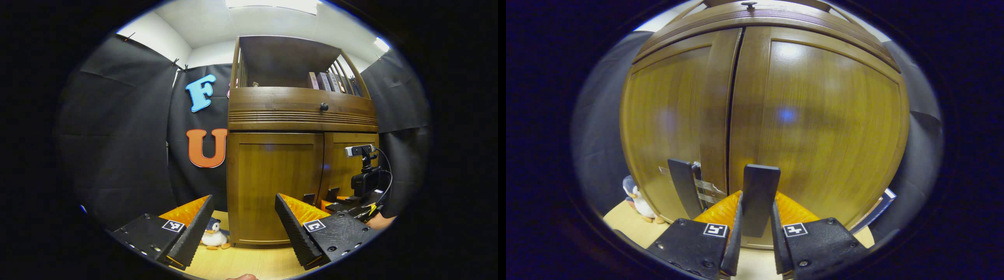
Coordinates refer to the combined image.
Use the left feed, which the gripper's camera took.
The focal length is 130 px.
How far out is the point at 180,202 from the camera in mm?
785

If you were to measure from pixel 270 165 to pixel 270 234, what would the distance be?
0.30m

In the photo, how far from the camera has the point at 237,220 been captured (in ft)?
1.08

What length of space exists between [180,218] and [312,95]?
0.41m

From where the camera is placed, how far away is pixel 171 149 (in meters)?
0.78

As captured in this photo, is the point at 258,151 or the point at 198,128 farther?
the point at 198,128

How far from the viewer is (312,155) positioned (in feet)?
1.01

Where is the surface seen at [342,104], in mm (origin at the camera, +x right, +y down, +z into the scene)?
(297, -132, 291)

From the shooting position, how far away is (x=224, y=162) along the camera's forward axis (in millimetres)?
785

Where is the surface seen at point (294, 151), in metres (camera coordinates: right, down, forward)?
(0.125, 0.030, 0.314)

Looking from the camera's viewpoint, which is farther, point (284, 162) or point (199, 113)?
point (199, 113)

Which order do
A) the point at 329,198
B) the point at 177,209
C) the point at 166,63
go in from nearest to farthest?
the point at 177,209 < the point at 329,198 < the point at 166,63

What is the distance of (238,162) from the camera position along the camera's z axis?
0.33 metres

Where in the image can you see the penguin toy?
(214,238)

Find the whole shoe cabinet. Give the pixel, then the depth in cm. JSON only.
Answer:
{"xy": [301, 155], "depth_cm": 31.2}

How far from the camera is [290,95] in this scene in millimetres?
309

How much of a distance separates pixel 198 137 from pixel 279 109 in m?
0.65

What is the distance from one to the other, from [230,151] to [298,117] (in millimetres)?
211

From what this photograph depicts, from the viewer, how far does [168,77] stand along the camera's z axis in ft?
2.29
